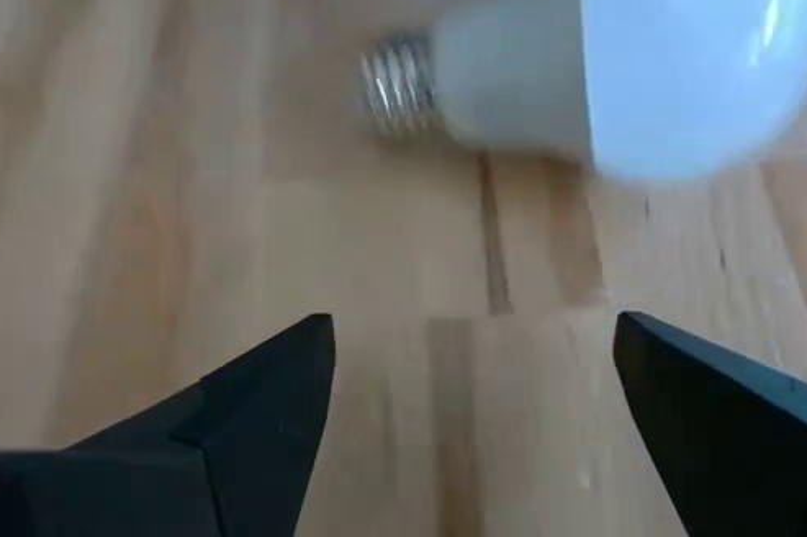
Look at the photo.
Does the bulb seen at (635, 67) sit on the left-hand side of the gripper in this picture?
no
